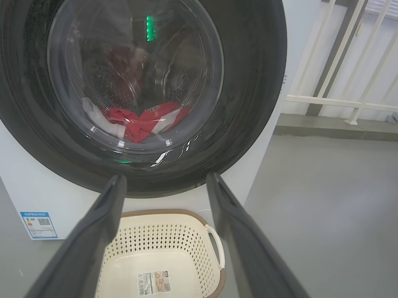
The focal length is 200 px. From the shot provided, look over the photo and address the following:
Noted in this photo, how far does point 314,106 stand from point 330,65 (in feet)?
0.868

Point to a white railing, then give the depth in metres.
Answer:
(343, 102), 1.450 metres

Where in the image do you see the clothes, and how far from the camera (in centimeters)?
(144, 121), 44.3 centimeters

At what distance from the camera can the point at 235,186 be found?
19.15 inches

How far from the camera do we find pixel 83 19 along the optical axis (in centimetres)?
30.3

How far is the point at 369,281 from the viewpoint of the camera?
65.5 cm

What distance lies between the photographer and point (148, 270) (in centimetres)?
49.4

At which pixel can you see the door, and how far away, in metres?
(252, 83), 0.362 metres

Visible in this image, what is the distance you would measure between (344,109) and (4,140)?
1846 mm

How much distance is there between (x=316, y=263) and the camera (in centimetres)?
66.3

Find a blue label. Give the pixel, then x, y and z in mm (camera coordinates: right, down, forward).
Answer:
[39,225], at (-405, 195, 450)

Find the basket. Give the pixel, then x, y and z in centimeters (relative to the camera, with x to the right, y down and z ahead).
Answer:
[157, 213], at (-10.6, 16.8, 50.2)

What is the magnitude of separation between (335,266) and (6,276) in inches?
36.84

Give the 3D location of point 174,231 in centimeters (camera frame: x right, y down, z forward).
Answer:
(-6.7, 22.7, 54.0)

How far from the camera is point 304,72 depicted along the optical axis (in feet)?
4.367

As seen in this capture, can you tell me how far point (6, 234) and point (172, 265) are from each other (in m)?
0.455

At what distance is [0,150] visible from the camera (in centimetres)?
33.3

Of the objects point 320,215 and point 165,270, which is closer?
point 165,270

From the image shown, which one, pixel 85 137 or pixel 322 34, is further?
pixel 322 34

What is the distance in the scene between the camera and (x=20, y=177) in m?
0.374

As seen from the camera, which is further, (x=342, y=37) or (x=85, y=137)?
(x=342, y=37)

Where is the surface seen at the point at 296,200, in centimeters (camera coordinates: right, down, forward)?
(42.8, 23.1, 92.6)
